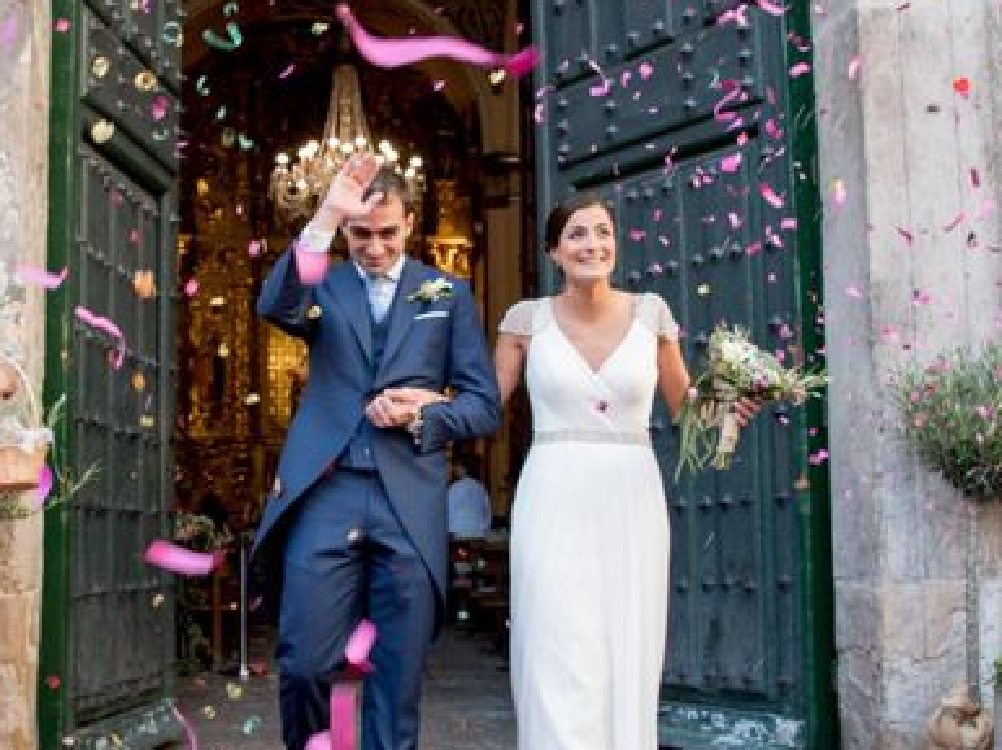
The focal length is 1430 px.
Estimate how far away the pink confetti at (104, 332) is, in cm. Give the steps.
Opposite edges: (75, 305), (122, 366)
Real span ≈ 29.5 cm
Span in pixels = √((122 - 75)² + (366 - 305)²) = 77 px
Distance = focal length × real span / span in pixels = 1430 × 29.5 / 77 = 547.9 cm
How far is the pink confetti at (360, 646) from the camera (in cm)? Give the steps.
Opposite edges: (368, 619), (356, 673)
Real span ≈ 14.3 cm
Span in pixels = √((368 - 356)² + (673 - 619)²) = 55 px
Distance = focal length × real span / span in pixels = 1430 × 14.3 / 55 = 371.8 cm
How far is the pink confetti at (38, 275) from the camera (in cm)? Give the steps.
Opposite edges: (13, 272), (64, 281)
Real span ≈ 18.5 cm
Span in pixels = √((64 - 13)² + (281 - 272)²) = 52 px
Distance = focal length × real span / span in pixels = 1430 × 18.5 / 52 = 508.8 cm
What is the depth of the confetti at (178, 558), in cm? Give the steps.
Opposite edges: (144, 550), (217, 569)
Real span ≈ 29.6 cm
Span in pixels = √((217 - 144)² + (569 - 550)²) = 75 px
Distance = focal length × real span / span in pixels = 1430 × 29.6 / 75 = 564.4 cm
